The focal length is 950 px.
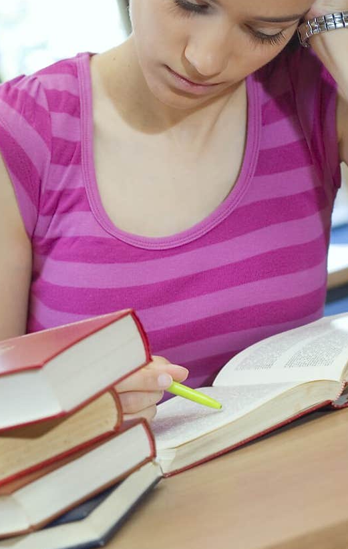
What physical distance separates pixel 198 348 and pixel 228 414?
415 millimetres

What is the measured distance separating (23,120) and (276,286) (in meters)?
0.38

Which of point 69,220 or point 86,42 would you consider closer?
point 69,220

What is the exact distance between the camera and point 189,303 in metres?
1.18

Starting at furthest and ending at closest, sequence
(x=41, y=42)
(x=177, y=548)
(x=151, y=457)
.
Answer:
(x=41, y=42), (x=151, y=457), (x=177, y=548)

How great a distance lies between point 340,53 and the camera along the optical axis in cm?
118

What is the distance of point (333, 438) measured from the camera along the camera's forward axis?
727mm

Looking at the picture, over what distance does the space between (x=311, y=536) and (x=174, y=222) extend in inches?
27.5

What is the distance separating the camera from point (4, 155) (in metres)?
1.16

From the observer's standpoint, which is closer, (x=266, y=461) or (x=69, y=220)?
(x=266, y=461)

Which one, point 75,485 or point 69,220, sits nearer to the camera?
point 75,485

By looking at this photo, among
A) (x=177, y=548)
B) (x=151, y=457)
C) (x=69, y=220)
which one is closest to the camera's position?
(x=177, y=548)

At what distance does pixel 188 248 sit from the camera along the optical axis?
1.18m

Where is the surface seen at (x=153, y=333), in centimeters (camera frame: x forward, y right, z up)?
(118, -3, -7)

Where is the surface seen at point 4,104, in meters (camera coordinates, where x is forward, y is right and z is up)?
(1.20, -0.22, 0.22)

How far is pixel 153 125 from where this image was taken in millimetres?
1273

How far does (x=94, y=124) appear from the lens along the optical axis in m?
1.25

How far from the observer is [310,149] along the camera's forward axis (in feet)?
4.22

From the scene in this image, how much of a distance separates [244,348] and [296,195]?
22 cm

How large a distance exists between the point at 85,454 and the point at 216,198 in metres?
0.65

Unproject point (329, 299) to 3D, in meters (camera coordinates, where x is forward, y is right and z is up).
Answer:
(1.74, 0.28, -0.05)

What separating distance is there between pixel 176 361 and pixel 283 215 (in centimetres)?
24

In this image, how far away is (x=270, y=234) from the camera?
1.23 m
